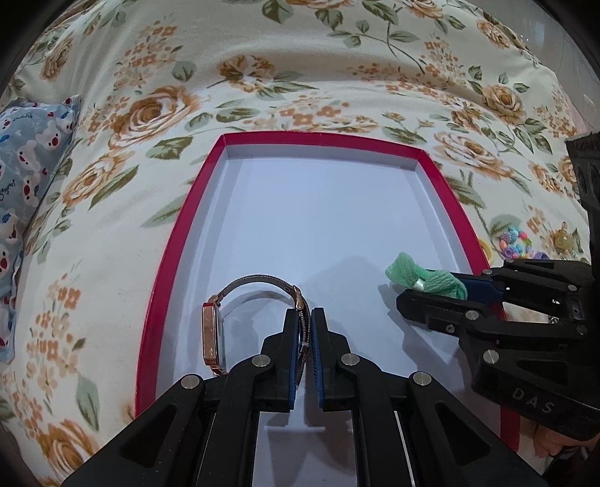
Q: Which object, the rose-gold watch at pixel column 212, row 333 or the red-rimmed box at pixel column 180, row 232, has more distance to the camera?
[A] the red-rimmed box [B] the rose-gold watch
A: A
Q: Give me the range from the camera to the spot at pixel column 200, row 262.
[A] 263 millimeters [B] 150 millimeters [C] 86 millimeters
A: B
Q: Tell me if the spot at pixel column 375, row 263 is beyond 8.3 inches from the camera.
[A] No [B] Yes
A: A
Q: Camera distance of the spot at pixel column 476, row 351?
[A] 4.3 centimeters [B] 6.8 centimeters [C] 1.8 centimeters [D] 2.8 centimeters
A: B
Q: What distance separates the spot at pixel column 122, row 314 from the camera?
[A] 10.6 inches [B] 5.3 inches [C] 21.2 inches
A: B
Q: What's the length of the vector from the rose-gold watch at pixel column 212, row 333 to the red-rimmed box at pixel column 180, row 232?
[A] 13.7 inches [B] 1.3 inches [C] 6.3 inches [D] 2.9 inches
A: D
